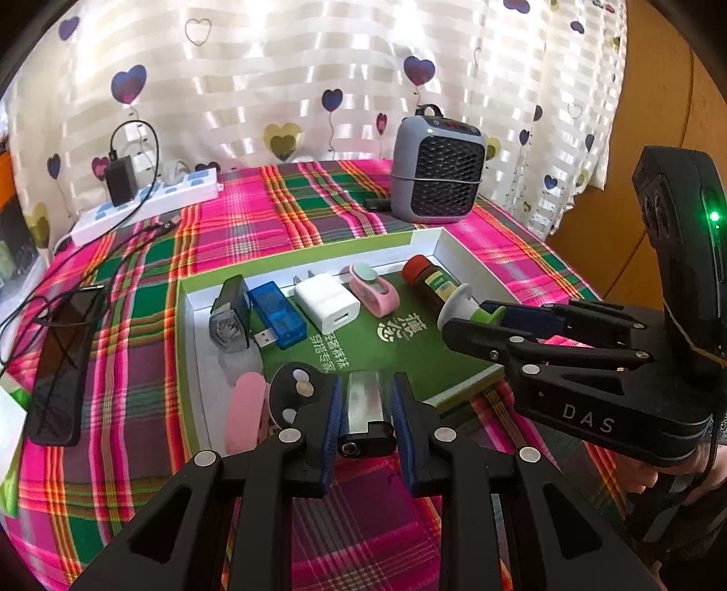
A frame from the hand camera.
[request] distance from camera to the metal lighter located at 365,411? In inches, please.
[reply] Estimated at 4.3 in.
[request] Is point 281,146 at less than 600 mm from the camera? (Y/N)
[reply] Y.
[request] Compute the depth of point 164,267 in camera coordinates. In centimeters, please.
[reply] Its depth is about 22.7 cm.
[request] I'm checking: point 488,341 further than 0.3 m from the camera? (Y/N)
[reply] N.
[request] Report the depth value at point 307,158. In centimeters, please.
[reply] The camera is 45.5 cm from point 307,158.
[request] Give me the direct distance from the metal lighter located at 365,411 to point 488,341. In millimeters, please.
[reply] Estimated: 68 mm.
